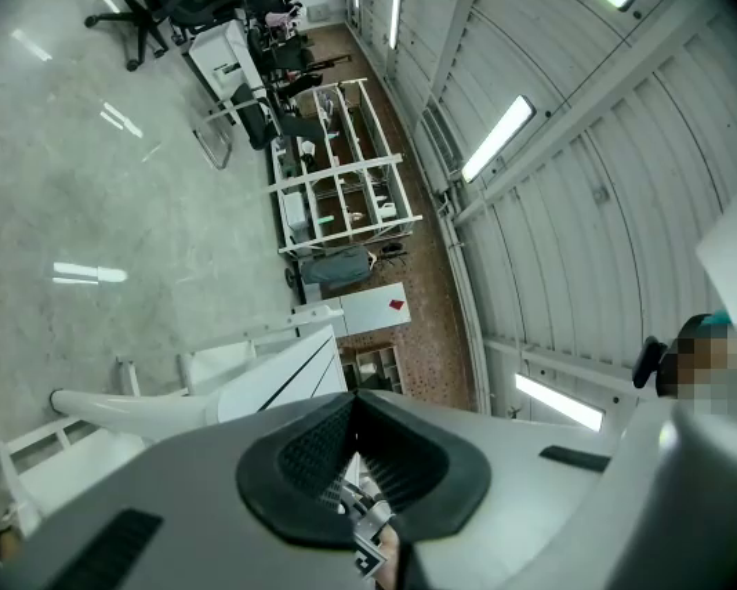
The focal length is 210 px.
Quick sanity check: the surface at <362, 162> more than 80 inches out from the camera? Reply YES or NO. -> YES
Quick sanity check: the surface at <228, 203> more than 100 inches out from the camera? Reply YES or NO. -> NO
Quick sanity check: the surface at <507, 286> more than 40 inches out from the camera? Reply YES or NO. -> YES
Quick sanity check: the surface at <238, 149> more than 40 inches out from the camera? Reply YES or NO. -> YES
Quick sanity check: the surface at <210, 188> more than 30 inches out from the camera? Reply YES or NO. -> YES
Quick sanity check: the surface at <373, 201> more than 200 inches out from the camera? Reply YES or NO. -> NO
